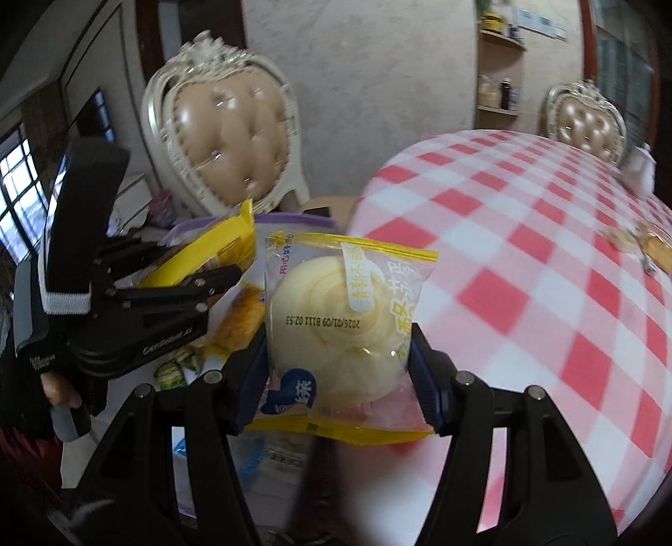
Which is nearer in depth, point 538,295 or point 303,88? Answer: Between point 538,295 and point 303,88, the one that comes first in depth is point 538,295.
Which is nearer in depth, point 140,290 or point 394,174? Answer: Between point 140,290 and point 394,174, the one that comes first in depth is point 140,290.
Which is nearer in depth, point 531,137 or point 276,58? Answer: Between point 531,137 and point 276,58, the one that comes first in depth is point 531,137.
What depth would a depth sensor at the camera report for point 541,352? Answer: Looking through the camera, point 541,352 is about 0.140 metres away.
